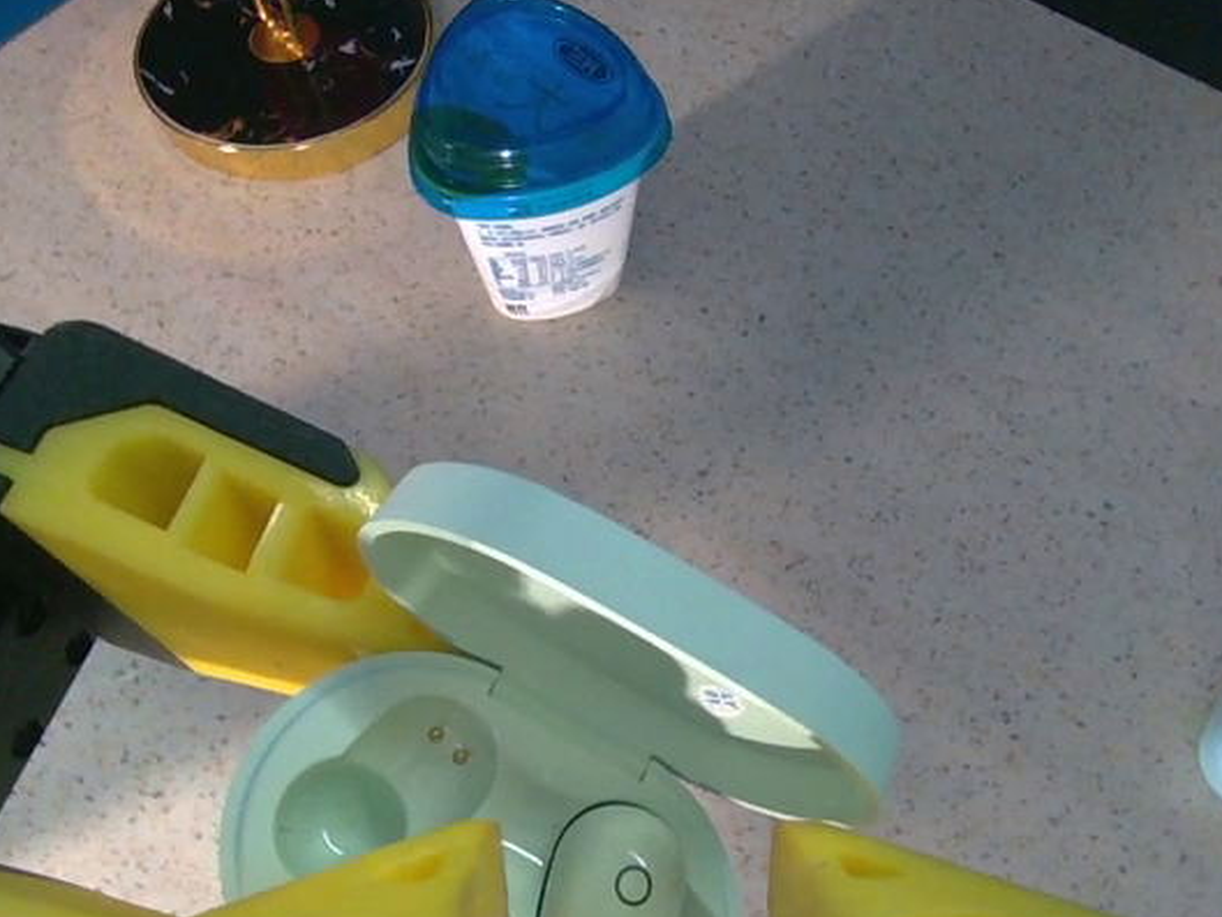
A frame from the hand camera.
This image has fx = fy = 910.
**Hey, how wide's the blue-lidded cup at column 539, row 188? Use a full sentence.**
Measured across, the blue-lidded cup at column 539, row 188 comes to 88 mm.

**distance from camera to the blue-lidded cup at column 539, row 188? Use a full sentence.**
The blue-lidded cup at column 539, row 188 is at a depth of 323 mm.

